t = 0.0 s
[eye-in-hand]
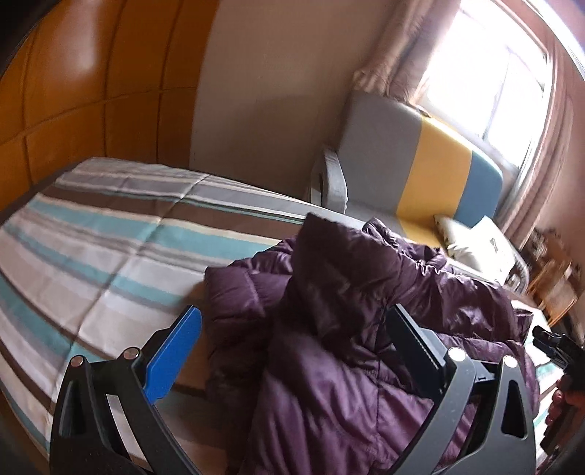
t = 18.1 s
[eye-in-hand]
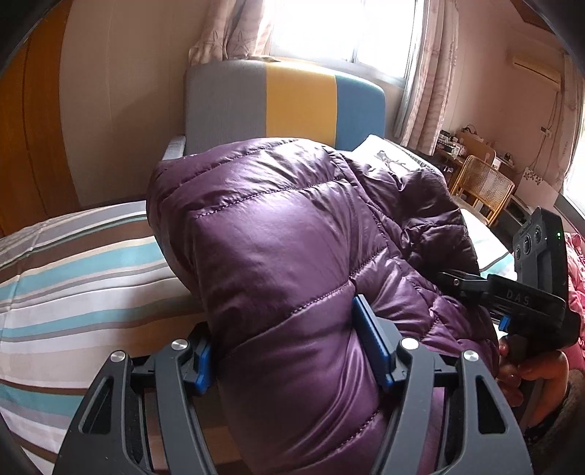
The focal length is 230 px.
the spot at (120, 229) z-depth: 0.284 metres
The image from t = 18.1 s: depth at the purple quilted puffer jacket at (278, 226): 0.112 metres
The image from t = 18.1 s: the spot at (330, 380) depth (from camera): 0.082 metres
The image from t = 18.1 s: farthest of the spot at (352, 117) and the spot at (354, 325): the spot at (352, 117)
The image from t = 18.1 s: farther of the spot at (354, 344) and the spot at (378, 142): the spot at (378, 142)
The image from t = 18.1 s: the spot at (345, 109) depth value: 1.059 metres
